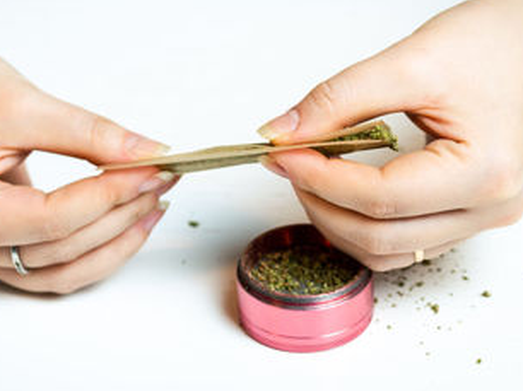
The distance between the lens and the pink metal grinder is fifty-three centimetres.
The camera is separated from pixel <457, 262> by fifty-eight centimetres.
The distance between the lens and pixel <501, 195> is fifty-three centimetres.
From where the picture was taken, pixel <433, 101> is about fifty-four centimetres away.
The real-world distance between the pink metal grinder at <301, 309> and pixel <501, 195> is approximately eight centimetres.
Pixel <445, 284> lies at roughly fifty-seven centimetres from the camera.
